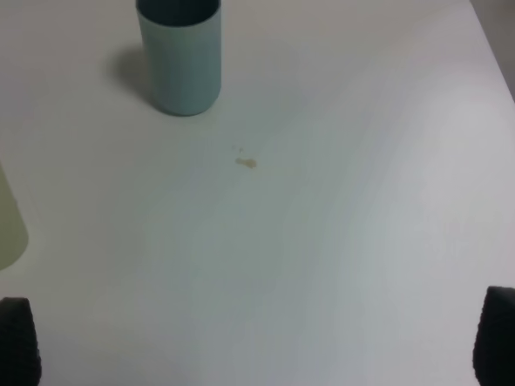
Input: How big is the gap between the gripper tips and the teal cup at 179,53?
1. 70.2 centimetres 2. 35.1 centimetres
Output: 2
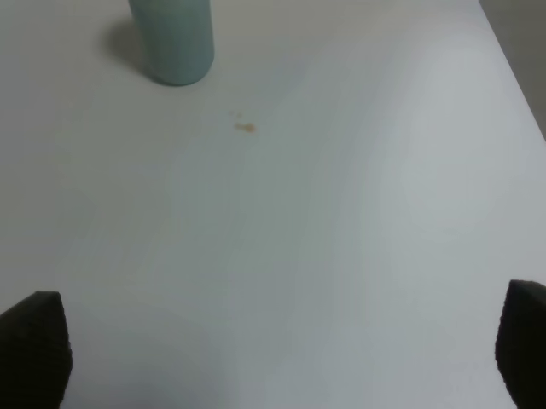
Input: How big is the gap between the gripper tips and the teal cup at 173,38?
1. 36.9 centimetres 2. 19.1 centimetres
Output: 1
